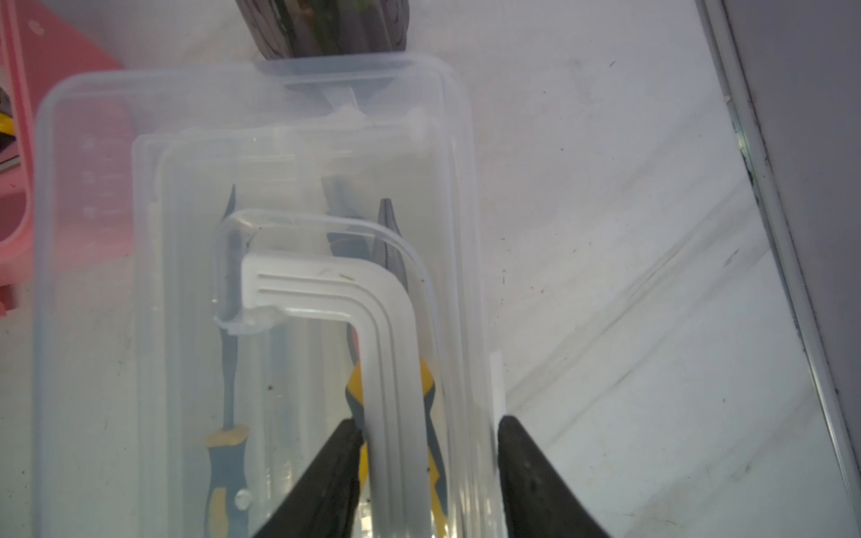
what correction lines the end effector up with the white handle at (386,326)? horizontal and vertical
(A) left 1.3cm, then up 2.8cm (B) left 1.3cm, then down 2.8cm

A

How far does the TCP still need to travel forward to reach the level of the white handle at (386,326) in centimeters?

1.5cm

